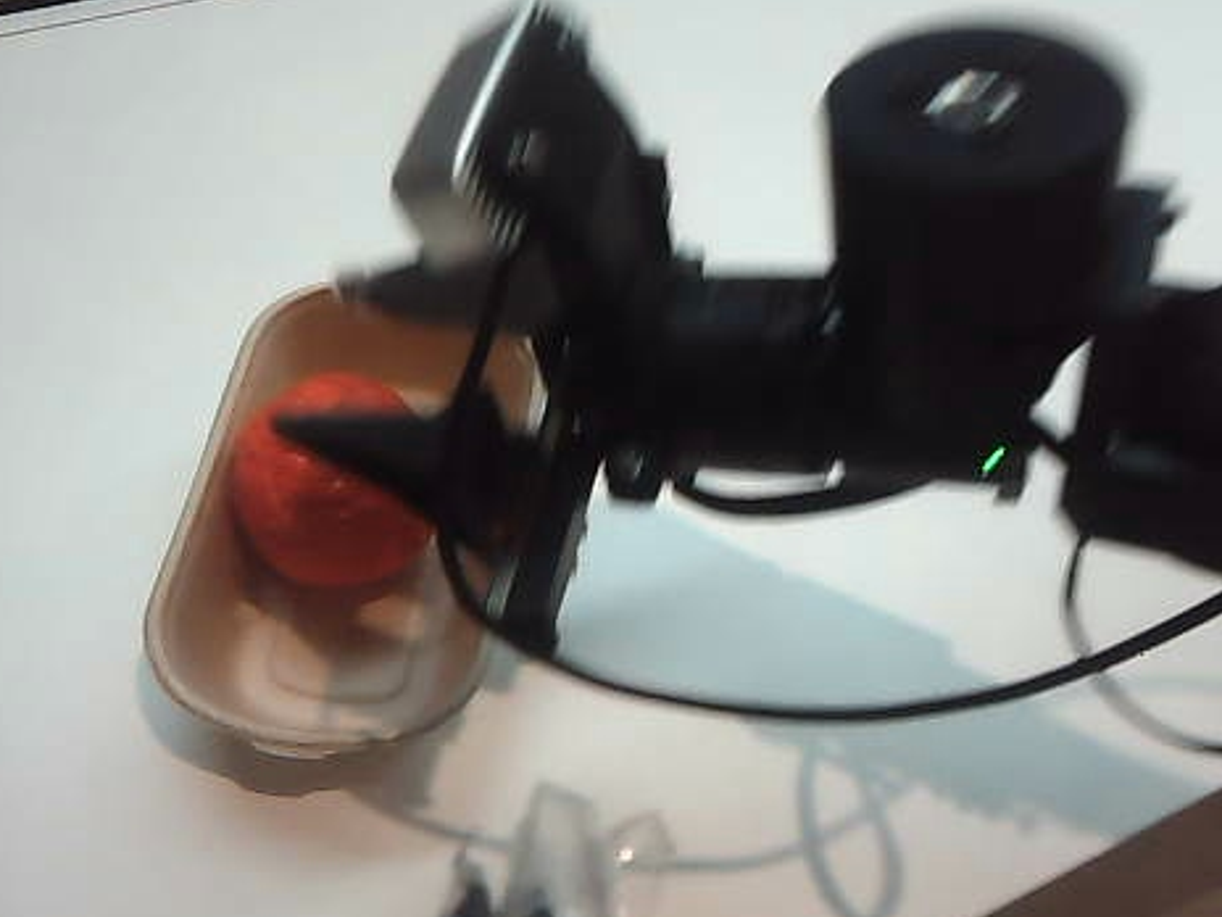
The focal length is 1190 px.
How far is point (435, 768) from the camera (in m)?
0.426
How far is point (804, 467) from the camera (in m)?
0.313
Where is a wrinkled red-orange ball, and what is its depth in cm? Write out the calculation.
Pixel: (325, 528)
Edges: (304, 380), (345, 586)
Size in pixels = √((345 − 304)² + (586 − 380)²) = 210 px
Actual size ≈ 7.5 cm
Distance from the camera = focal length × actual size ÷ size in pixels = 1190 × 7.5 ÷ 210 = 42.5 cm
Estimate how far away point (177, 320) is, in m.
0.518
